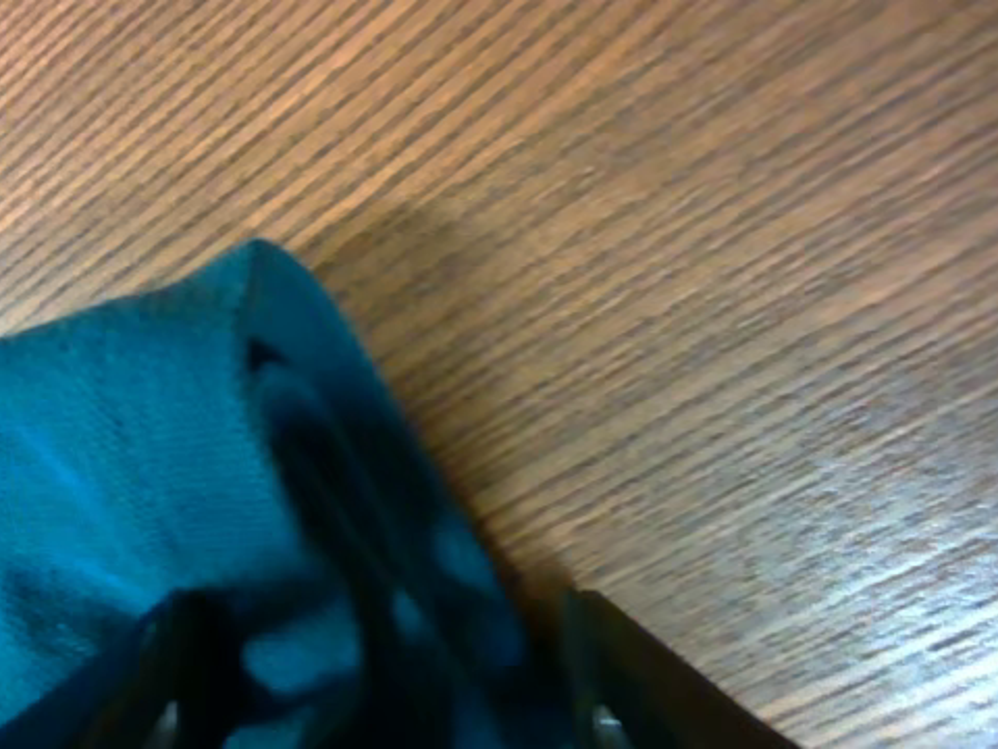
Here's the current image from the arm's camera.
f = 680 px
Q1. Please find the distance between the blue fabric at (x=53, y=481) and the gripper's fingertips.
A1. 5.2 cm

